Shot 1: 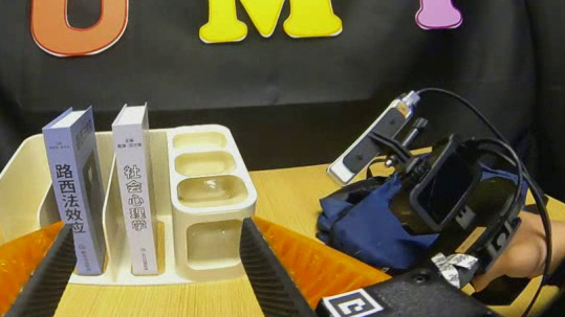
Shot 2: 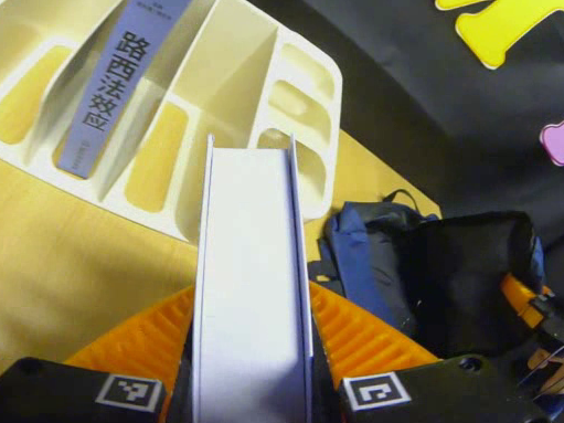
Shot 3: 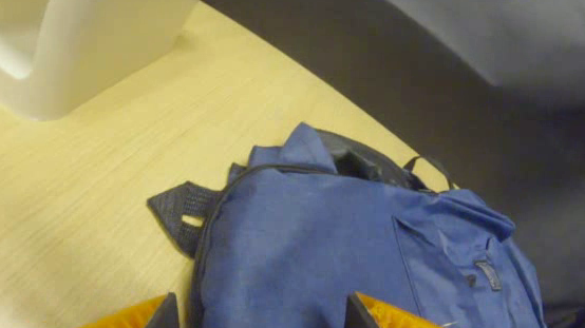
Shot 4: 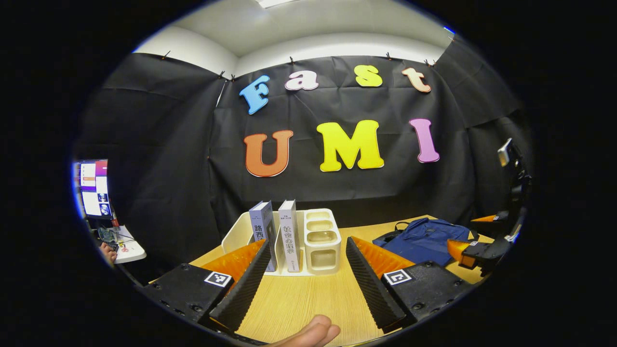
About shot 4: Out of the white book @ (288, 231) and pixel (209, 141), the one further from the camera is pixel (209, 141).
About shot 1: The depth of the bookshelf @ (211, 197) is 0.421 m.
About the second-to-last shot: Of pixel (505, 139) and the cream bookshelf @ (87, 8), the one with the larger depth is pixel (505, 139).
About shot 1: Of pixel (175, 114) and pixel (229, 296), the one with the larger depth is pixel (175, 114).
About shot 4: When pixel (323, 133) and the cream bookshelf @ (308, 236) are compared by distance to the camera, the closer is the cream bookshelf @ (308, 236).
